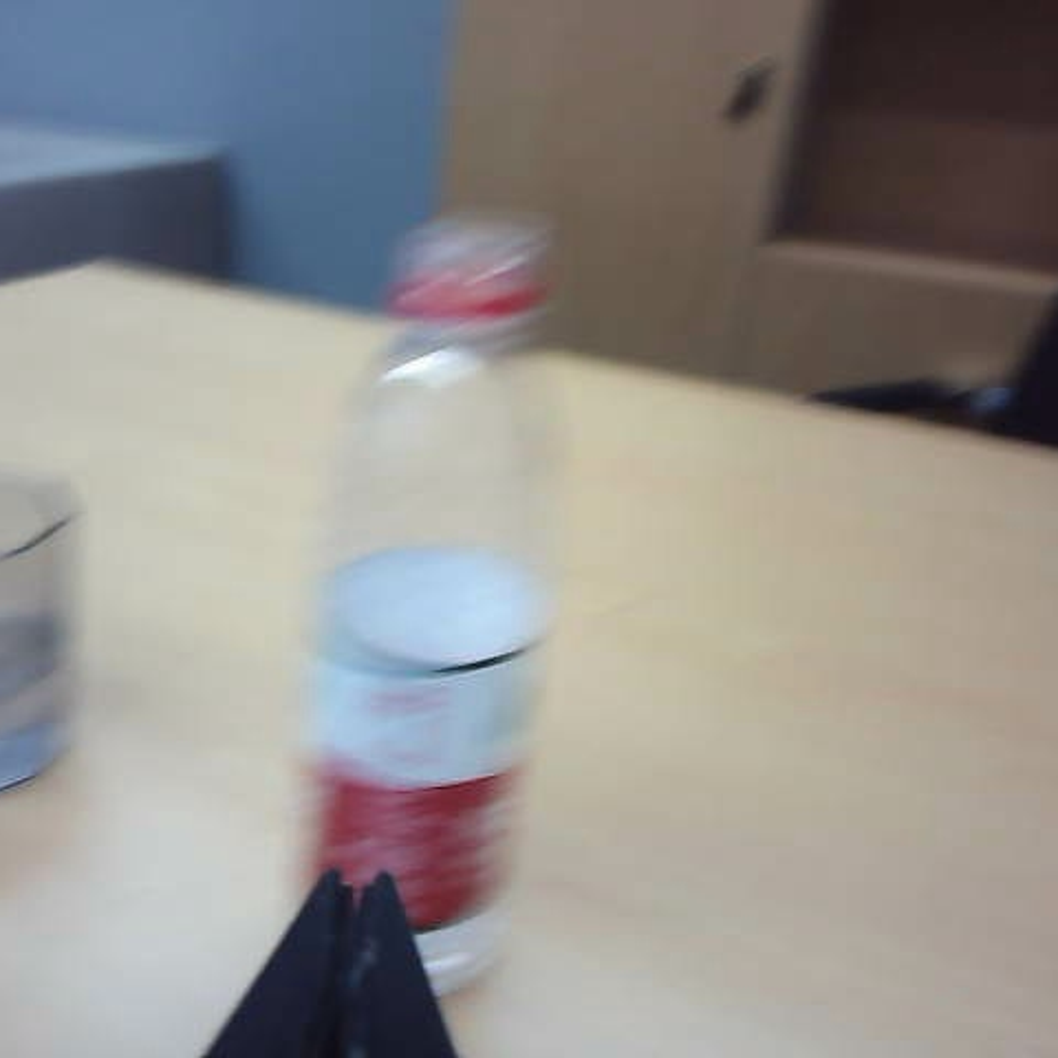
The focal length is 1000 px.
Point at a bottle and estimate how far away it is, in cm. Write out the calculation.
Pixel: (433, 600)
Edges: (324, 585), (544, 615)
Span in the image = √((544 − 324)² + (615 − 585)²) = 222 px
Physical span ≈ 5.8 cm
Depth = focal length × physical span / span in the image = 1000 × 5.8 / 222 = 26.1 cm
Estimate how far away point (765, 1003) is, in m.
0.31
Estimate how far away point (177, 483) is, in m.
0.61
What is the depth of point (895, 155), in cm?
164.5
